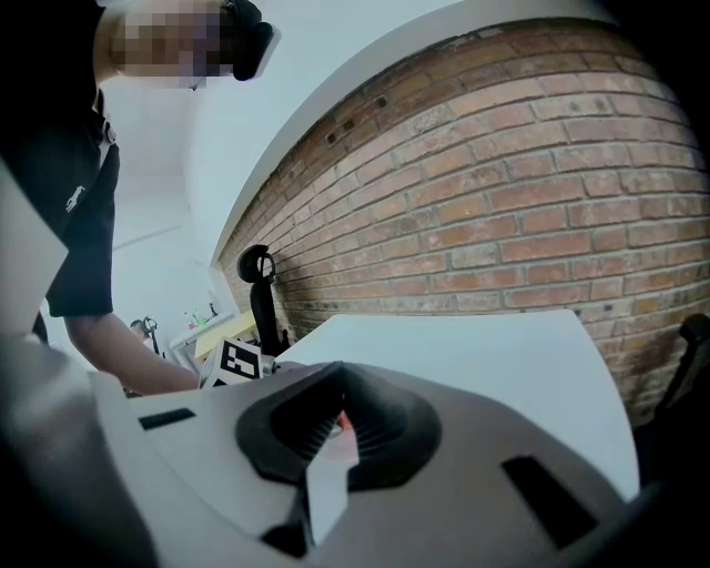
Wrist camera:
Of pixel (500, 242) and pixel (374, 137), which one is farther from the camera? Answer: Pixel (374, 137)
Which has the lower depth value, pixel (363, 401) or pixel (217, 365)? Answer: Pixel (363, 401)
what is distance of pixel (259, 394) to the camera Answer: 6.2 centimeters
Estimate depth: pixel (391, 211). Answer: 43.0 centimeters
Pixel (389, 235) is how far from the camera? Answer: 45.9 centimeters
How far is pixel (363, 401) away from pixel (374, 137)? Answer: 54.5 centimeters
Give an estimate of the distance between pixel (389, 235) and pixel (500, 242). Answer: 28.0 centimeters
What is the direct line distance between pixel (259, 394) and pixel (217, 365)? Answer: 13.8 centimeters
